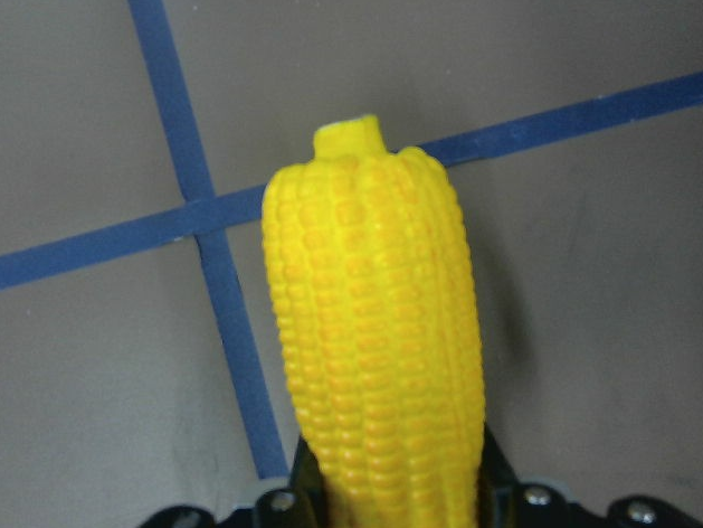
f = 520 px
The range from the camera to the spot at (59, 199) is 16 centimetres.
The scene depth at the spot at (628, 118) is 17 centimetres.
Between the spot at (113, 390) and the spot at (323, 217), the one that lies farther from the camera is the spot at (113, 390).
Relative to the camera, the spot at (171, 453) sits at a depth of 17 centimetres.
The distance between the camera and the spot at (269, 336) comes out to 17 centimetres.
The spot at (93, 506) is at a depth of 17 centimetres.
The straight-line distance between the spot at (171, 453) and the spot at (59, 199) is 9 centimetres.
